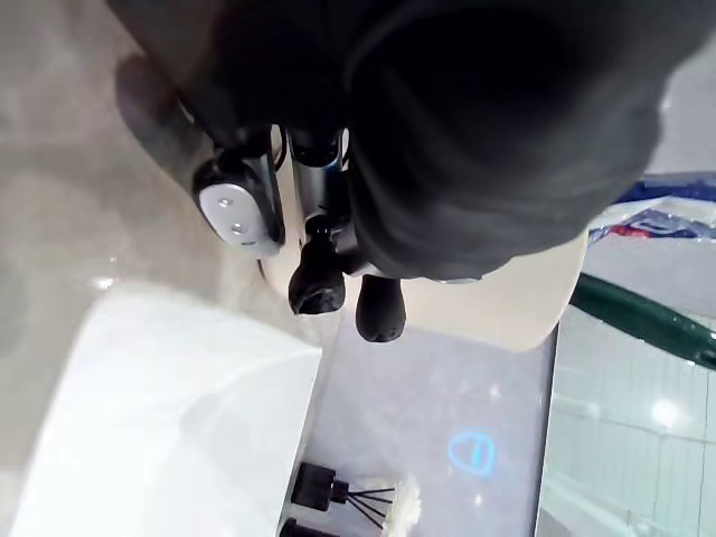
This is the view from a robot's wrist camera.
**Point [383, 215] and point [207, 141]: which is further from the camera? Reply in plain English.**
It's point [207, 141].

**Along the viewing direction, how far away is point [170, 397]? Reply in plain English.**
Looks like 22.4 centimetres.

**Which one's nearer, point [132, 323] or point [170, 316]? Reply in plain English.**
Point [132, 323] is the nearer one.

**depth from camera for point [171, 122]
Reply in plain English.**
Close to 8.9 centimetres.

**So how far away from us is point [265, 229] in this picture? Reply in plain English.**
About 11.0 centimetres from the camera.

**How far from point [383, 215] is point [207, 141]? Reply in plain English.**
~9.5 centimetres

